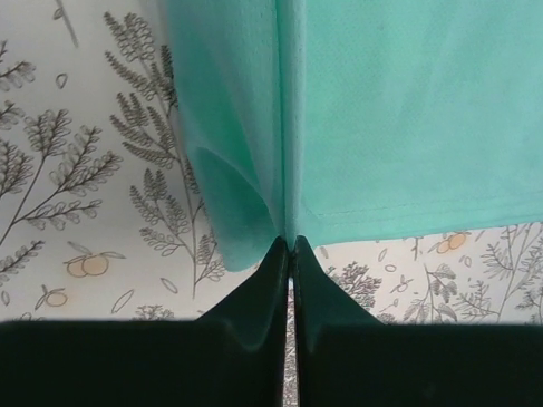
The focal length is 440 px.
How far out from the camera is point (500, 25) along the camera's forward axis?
0.500 feet

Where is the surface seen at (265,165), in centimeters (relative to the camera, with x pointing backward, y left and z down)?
(-14.6, 0.2, -1.3)

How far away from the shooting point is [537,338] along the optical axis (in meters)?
0.032

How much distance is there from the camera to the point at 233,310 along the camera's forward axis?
0.084 meters

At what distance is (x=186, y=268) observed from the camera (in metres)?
0.174

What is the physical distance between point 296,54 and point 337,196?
6.5 centimetres

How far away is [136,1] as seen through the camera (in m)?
0.115

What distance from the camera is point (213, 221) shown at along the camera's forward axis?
0.536ft

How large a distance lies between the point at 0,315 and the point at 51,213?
4.8 centimetres

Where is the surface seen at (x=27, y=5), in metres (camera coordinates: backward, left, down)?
(-0.108, 0.060, -0.049)

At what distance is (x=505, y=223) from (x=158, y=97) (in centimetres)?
18.1

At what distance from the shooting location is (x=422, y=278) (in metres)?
0.226

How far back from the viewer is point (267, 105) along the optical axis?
0.136m

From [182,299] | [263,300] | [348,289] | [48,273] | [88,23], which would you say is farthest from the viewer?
[348,289]

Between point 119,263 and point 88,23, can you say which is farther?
point 119,263

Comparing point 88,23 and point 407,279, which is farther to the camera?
point 407,279

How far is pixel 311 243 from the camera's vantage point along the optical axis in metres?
0.187

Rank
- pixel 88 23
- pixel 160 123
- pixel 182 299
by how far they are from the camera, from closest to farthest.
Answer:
pixel 88 23, pixel 160 123, pixel 182 299

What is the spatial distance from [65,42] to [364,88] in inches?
3.70

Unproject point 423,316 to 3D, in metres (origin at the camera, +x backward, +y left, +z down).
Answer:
(-0.248, -0.087, 0.064)

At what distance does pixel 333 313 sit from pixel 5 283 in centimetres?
12.6

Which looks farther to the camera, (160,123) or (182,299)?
(182,299)

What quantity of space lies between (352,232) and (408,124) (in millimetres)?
53
